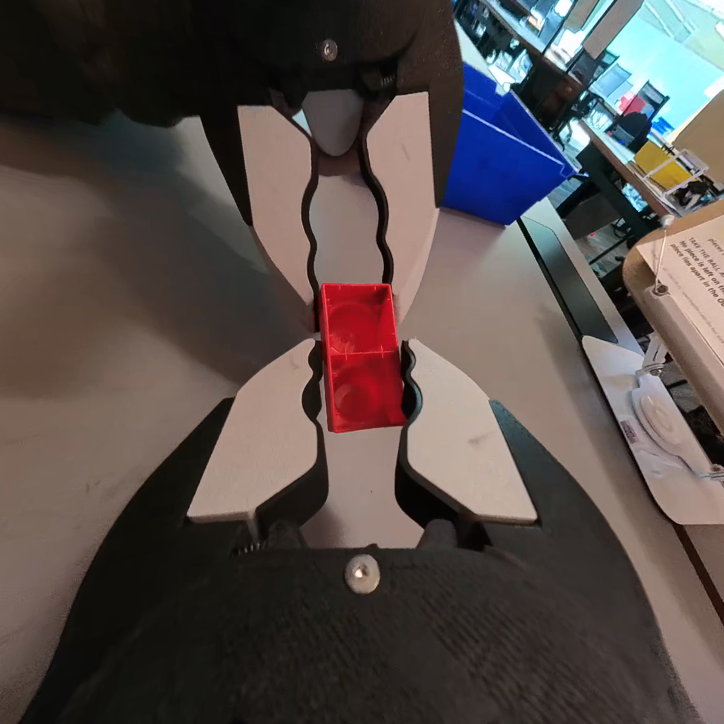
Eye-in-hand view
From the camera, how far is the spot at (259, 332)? It's about 205 mm away.
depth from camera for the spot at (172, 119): Approximately 201 mm.
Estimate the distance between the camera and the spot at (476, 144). It's 338 mm away.
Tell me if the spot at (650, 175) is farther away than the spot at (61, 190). Yes.
